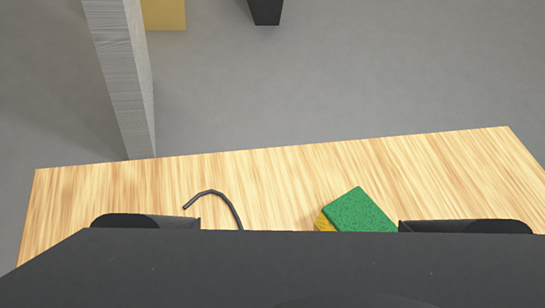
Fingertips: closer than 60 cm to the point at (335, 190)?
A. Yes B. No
A.
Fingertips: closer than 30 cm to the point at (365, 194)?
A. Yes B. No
A.
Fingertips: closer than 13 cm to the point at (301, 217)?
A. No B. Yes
A.
